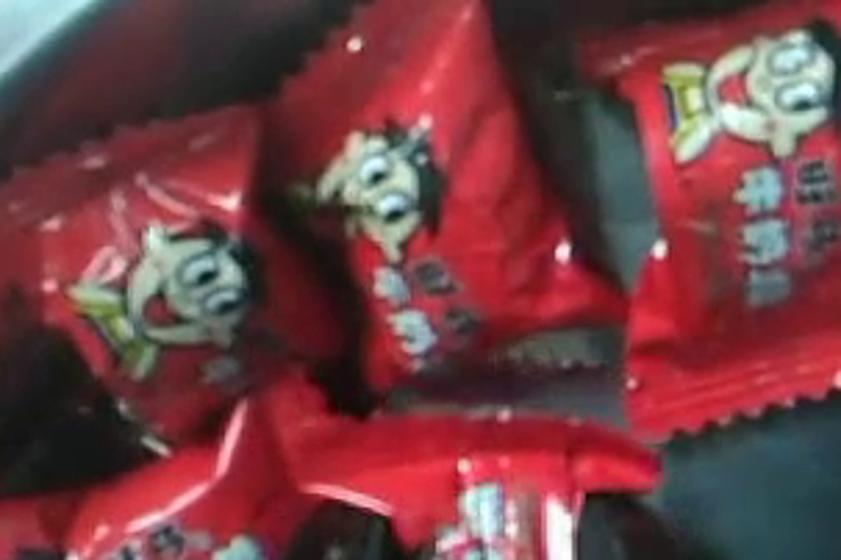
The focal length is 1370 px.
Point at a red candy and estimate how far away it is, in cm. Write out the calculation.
Position in the image: (778, 286)
Edges: (725, 16), (791, 399)
Span in the image = sqrt((791 - 725)^2 + (399 - 16)^2) = 389 px
Actual span ≈ 3.5 cm
Distance from the camera = focal length * actual span / span in the image = 1370 * 3.5 / 389 = 12.3 cm
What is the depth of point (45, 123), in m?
0.110
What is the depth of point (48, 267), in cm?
11.5
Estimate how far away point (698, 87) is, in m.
0.113
